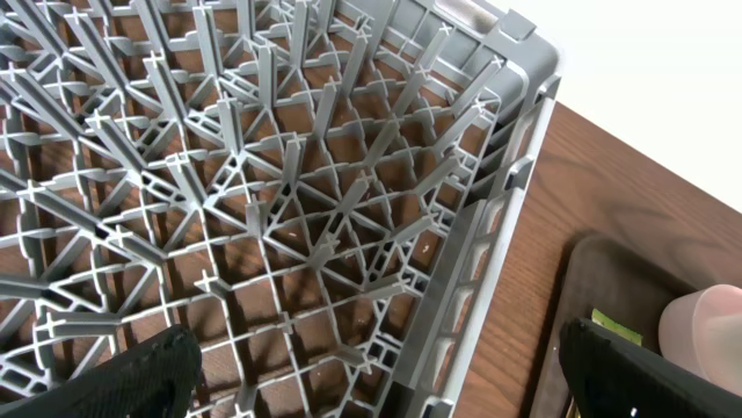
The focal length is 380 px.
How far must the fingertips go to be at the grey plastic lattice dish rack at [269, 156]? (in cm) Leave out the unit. 26.6
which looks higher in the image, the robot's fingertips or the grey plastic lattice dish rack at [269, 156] the grey plastic lattice dish rack at [269, 156]
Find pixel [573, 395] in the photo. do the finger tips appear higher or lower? higher
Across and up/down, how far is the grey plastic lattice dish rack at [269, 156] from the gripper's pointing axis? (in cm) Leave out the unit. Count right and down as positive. [-9.2, 3.2]
